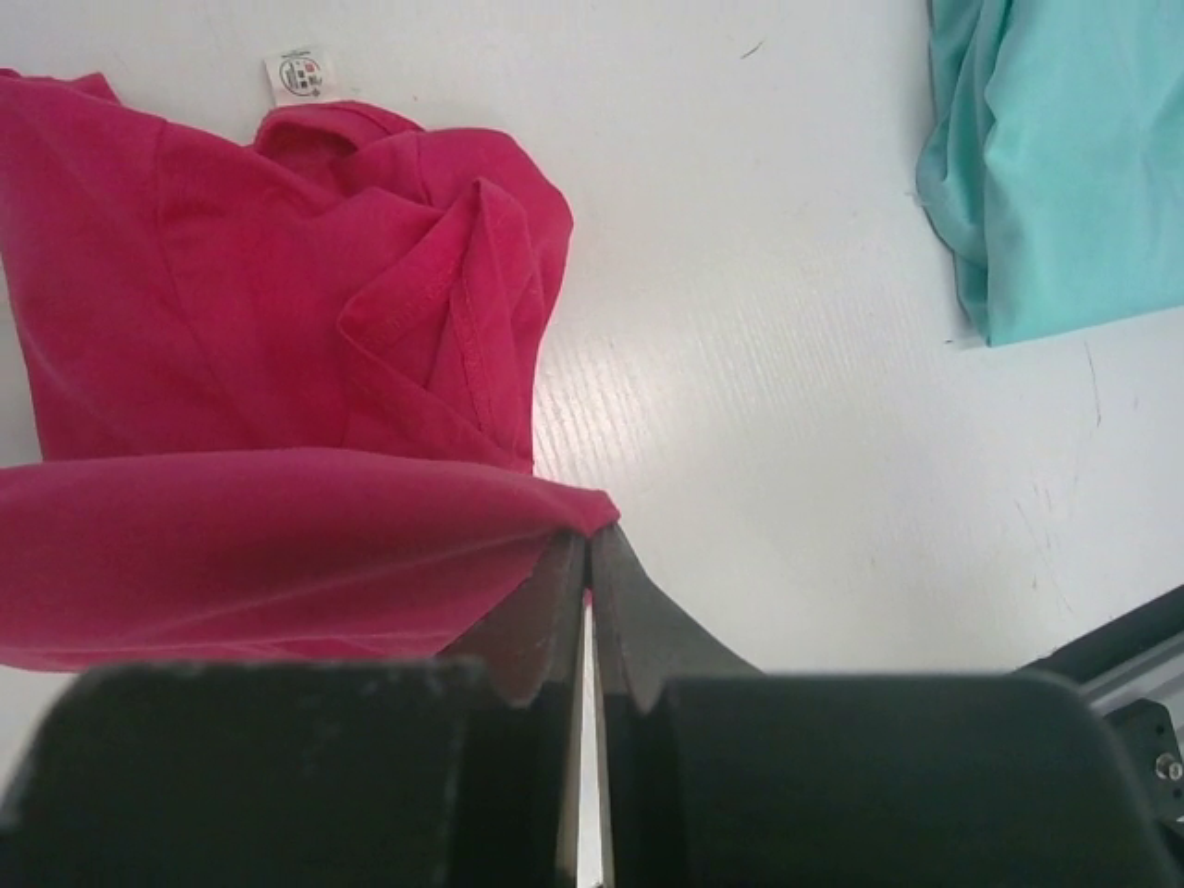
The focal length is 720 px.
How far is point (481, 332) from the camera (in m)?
0.28
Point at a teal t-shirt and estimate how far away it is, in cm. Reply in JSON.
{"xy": [1049, 167], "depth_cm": 33.3}
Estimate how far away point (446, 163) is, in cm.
28.0
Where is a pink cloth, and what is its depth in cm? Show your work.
Pixel: (339, 282)
Edges: (28, 370), (533, 370)
Size in pixels = 533 - 28 = 505 px
Physical size: about 18.5 cm
Distance = focal length * physical size / size in pixels = 720 * 18.5 / 505 = 26.4 cm
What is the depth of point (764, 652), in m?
0.35
